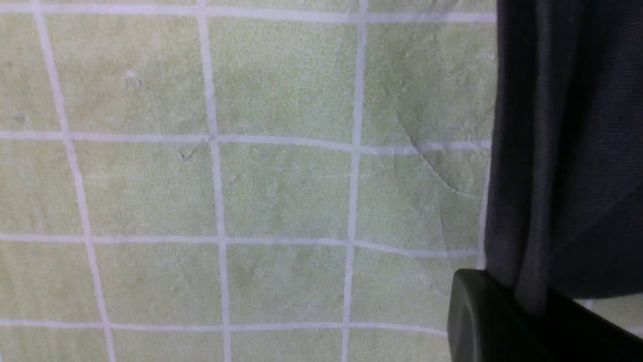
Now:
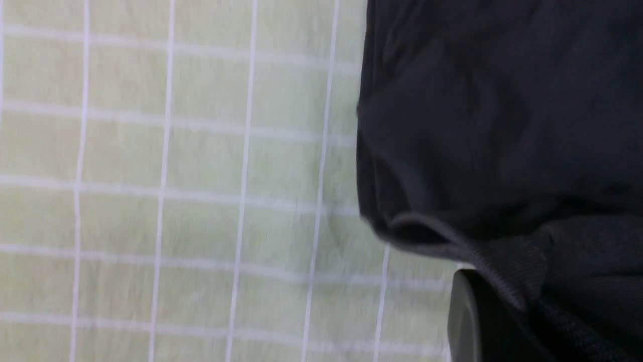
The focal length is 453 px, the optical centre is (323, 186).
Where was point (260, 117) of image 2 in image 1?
out of view
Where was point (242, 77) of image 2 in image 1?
out of view
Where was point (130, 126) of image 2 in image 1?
out of view
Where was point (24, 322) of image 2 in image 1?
out of view
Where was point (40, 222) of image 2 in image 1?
out of view
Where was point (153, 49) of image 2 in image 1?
out of view
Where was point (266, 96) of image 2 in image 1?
out of view
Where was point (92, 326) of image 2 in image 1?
out of view
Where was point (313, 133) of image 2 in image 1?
out of view
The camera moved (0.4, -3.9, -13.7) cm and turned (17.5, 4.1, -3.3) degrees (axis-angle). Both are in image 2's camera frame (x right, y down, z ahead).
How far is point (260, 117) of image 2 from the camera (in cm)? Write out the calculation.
In image 1: out of view, so can't triangulate
Depth ≈ 27.4 cm
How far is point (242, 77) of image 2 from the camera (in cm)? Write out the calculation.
In image 1: out of view, so can't triangulate
Depth ≈ 27.0 cm
